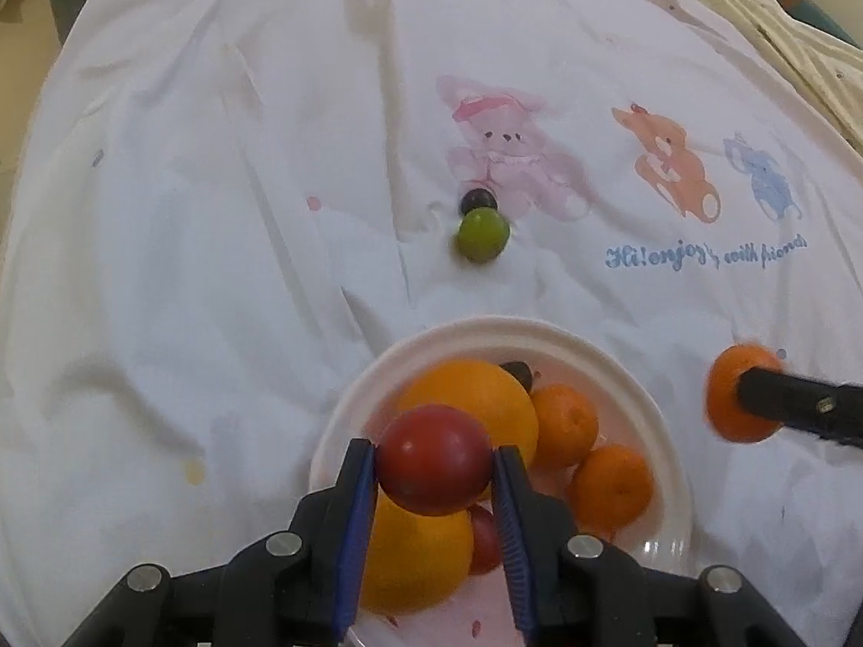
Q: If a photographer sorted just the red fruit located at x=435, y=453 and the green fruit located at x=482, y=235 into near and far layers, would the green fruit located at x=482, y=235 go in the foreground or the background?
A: the background
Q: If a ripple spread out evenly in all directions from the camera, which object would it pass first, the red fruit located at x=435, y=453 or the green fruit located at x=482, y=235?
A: the red fruit
